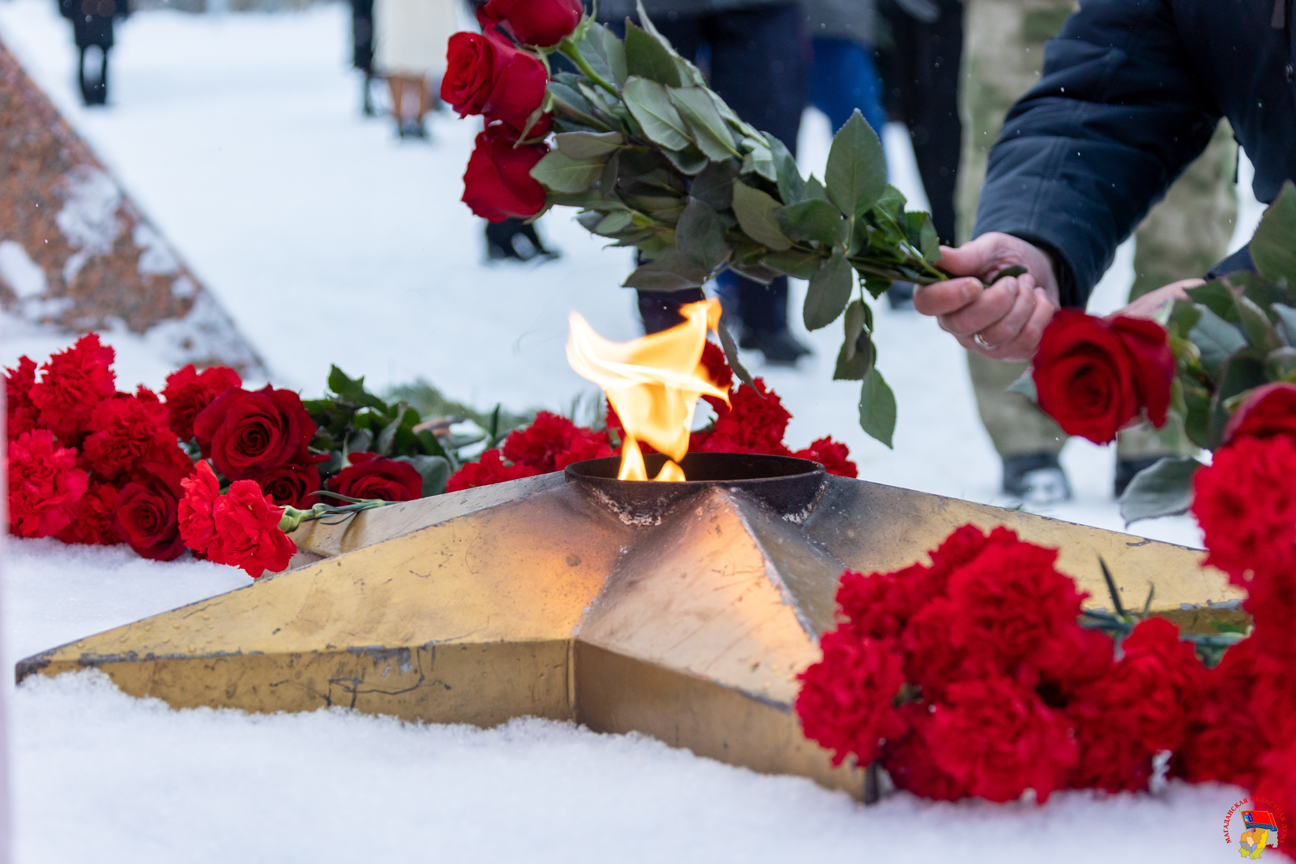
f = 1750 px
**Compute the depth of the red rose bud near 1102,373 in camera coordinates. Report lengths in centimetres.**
77.6 centimetres

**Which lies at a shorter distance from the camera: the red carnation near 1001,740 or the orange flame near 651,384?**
The red carnation

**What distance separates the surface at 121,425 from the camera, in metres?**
1.242 metres

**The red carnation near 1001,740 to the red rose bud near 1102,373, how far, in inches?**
6.6 inches

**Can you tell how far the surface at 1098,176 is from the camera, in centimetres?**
131.1 centimetres

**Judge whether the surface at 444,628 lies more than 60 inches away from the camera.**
No

